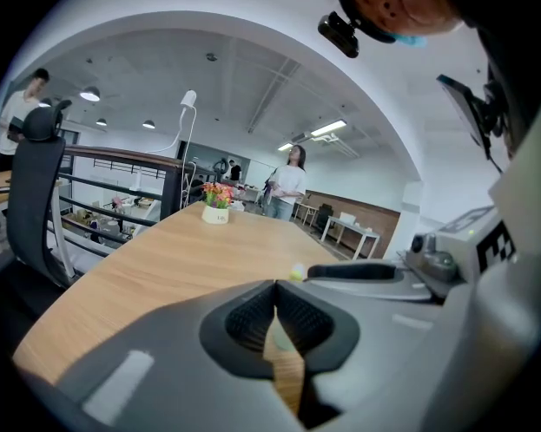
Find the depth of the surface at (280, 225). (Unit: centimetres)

That's 92 centimetres.

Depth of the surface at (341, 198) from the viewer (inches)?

The surface at (341, 198) sits about 149 inches away.

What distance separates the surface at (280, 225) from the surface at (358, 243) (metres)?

The distance is about 3.34 metres.

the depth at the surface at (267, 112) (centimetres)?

It's 357 centimetres away.

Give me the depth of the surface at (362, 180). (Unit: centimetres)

It's roughly 322 centimetres from the lens.

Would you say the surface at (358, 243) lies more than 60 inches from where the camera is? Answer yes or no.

yes

